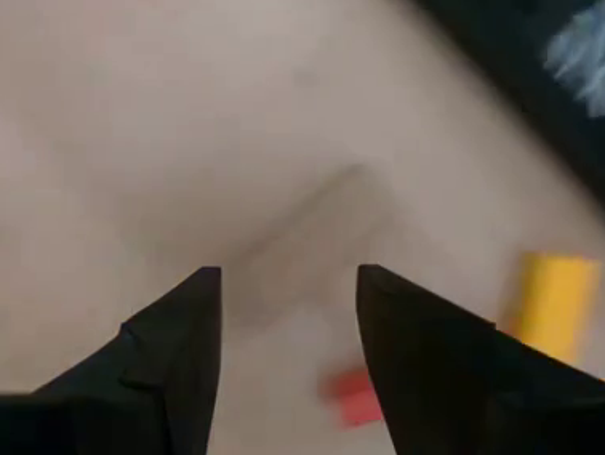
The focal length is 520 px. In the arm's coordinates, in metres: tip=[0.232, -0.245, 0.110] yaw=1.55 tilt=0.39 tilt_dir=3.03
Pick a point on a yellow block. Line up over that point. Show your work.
Yellow block: at (556, 305)
Where the gripper would land: (257, 247)
Gap right in the image ≈ 0.126 m
Gap up in the image ≈ -0.023 m
Image right, in the arm's axes = (cos(yaw), sin(yaw)) = (cos(1.55), sin(1.55)) = (0.021, 1.000)
Image up, in the arm's axes = (-sin(yaw), cos(yaw)) = (-1.000, 0.021)
Move = gap right × image right + gap up × image up = 0.126 × (0.021, 1.000) + (-0.023) × (-1.000, 0.021) = (0.026, 0.126) m
Target = tip + move = (0.232, -0.245) + (0.026, 0.126) = (0.258, -0.119) m
Length of the move = √(0.026² + 0.126²) = 0.129 m
Already lined up (within 0.02 m)? 0.129 ≥ 0.02, so no
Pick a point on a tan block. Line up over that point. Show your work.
Tan block: at (309, 233)
Where the gripper would land: (257, 247)
Gap right in the image ≈ 0.022 m
Gap up in the image ≈ 0.006 m
Image right, in the arm's axes = (cos(yaw), sin(yaw)) = (cos(1.55), sin(1.55)) = (0.021, 1.000)
Image up, in the arm's axes = (-sin(yaw), cos(yaw)) = (-1.000, 0.021)
Move = gap right × image right + gap up × image up = 0.022 × (0.021, 1.000) + 0.006 × (-1.000, 0.021) = (-0.006, 0.022) m
Target = tip + move = (0.232, -0.245) + (-0.006, 0.022) = (0.226, -0.223) m
Length of the move = √((-0.006)² + 0.022²) = 0.023 m
Already lined up (within 0.02 m)? 0.023 ≥ 0.02, so no
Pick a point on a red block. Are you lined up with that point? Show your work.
Red block: at (352, 394)
Where the gripper would land: (257, 247)
Gap right in the image ≈ 0.041 m
Gap up in the image ≈ -0.063 m
Image right, in the arm's axes = (cos(yaw), sin(yaw)) = (cos(1.55), sin(1.55)) = (0.021, 1.000)
Image up, in the arm's axes = (-sin(yaw), cos(yaw)) = (-1.000, 0.021)
Move = gap right × image right + gap up × image up = 0.041 × (0.021, 1.000) + (-0.063) × (-1.000, 0.021) = (0.064, 0.040) m
Target = tip + move = (0.232, -0.245) + (0.064, 0.040) = (0.296, -0.205) m
Length of the move = √(0.064² + 0.040²) = 0.075 m
Lined up (within 0.02 m)? 0.075 ≥ 0.02, so no
